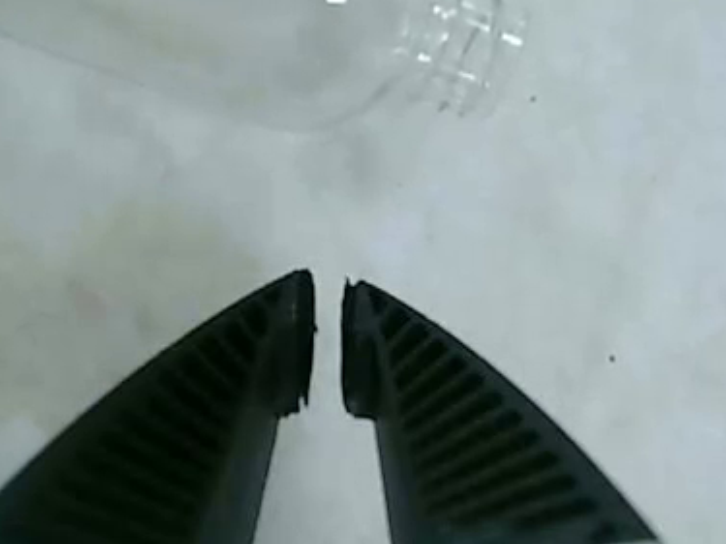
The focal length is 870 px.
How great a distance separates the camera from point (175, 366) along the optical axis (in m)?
0.114

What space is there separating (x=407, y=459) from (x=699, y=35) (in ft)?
0.359

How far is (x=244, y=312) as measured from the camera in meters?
0.128

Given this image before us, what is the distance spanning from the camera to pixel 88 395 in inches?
5.75

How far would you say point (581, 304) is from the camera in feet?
0.515

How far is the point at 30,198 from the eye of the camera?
0.147 meters

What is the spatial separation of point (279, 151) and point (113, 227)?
0.031 metres

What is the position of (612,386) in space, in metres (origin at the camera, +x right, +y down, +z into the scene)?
(0.044, 0.020, 0.156)

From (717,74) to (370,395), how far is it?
96 millimetres

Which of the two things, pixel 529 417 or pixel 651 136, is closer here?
pixel 529 417

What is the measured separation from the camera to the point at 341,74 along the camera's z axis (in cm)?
15.5

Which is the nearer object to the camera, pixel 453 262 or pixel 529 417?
pixel 529 417

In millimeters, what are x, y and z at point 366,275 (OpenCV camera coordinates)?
(1, 1, 153)

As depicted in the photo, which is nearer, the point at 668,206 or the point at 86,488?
the point at 86,488

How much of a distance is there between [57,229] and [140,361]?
2.6cm

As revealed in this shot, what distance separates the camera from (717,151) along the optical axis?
0.163m

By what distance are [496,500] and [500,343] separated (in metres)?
0.062

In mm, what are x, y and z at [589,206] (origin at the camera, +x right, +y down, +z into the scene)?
(41, -12, 159)

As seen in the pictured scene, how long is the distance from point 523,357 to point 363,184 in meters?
0.042

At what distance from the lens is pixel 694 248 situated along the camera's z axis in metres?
0.160

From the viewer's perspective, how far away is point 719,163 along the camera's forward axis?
0.162m
